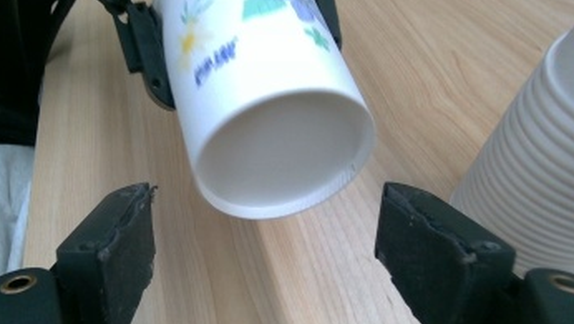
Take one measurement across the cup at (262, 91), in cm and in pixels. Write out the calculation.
Actual span ≈ 5.3 cm
Edges: (177, 114), (347, 69)
Span in the image = √((347 − 177)² + (114 − 69)²) = 176 px
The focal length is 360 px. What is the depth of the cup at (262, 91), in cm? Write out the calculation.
Depth = focal length × actual span / span in the image = 360 × 5.3 / 176 = 10.8 cm
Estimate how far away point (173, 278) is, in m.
0.21
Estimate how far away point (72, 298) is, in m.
0.07
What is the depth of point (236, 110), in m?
0.09
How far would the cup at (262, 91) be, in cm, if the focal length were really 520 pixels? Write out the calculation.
Depth = focal length × actual span / span in the image = 520 × 5.3 / 176 = 15.7 cm
